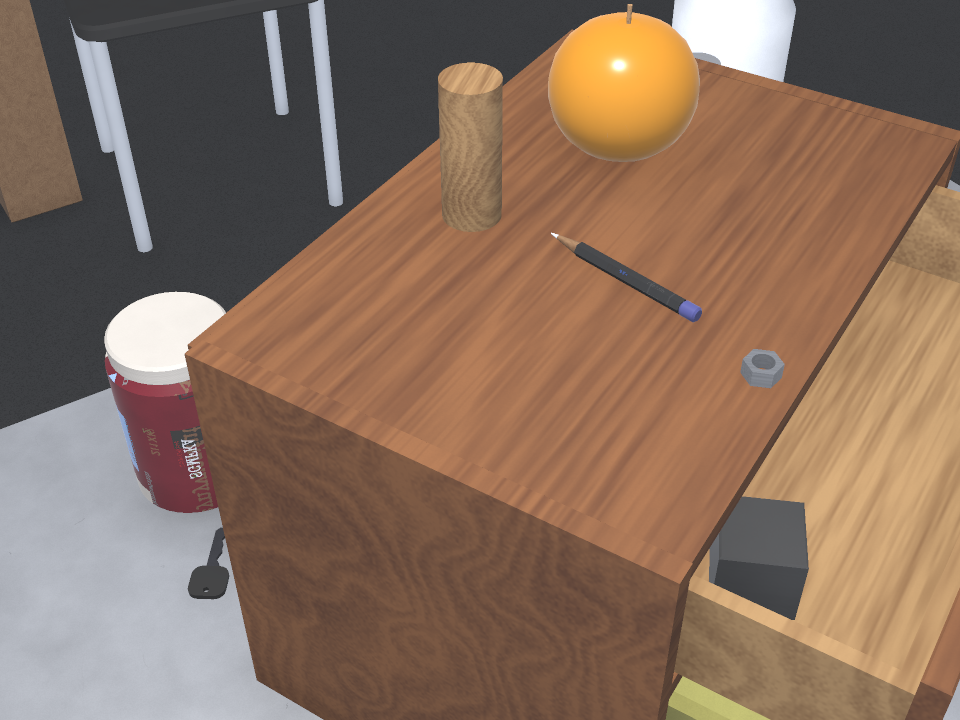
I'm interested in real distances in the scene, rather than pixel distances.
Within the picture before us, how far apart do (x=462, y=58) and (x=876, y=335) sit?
230.0 centimetres

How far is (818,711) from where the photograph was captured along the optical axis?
19.57 inches

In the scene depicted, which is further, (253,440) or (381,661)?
(381,661)

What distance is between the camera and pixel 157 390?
762 mm

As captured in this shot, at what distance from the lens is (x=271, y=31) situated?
2.555 meters

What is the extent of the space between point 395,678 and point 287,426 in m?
0.167

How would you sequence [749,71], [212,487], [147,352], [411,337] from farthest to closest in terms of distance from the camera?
[749,71], [212,487], [147,352], [411,337]

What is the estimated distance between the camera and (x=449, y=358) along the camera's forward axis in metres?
0.564

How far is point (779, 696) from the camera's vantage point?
50.5 centimetres

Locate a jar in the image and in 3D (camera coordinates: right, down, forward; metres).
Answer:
[162, 397], at (-0.197, 0.023, 0.762)

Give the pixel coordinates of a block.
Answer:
(763, 554)

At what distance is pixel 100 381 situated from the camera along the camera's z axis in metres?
2.049

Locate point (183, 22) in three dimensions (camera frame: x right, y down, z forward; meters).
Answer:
(-0.498, -0.567, 2.060)

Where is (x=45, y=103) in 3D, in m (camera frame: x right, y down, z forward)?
(-0.809, -0.478, 2.282)

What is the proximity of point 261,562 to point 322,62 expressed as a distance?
1706mm

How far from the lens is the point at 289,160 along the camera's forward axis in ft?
8.370

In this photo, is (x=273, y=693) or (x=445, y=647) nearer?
(x=445, y=647)

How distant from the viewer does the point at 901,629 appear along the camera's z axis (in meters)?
0.548

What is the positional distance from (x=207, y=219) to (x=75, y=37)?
0.443 metres
